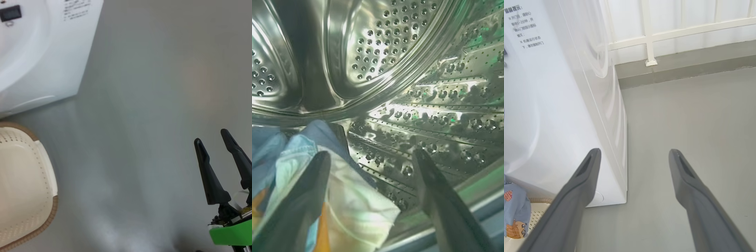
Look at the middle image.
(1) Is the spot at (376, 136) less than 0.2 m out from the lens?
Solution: no
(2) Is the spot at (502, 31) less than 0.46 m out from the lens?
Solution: yes
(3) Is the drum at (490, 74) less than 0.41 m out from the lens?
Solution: yes
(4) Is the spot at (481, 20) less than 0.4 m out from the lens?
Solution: yes
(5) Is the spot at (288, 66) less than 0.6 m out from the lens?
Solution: yes
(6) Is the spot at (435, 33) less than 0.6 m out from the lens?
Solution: yes
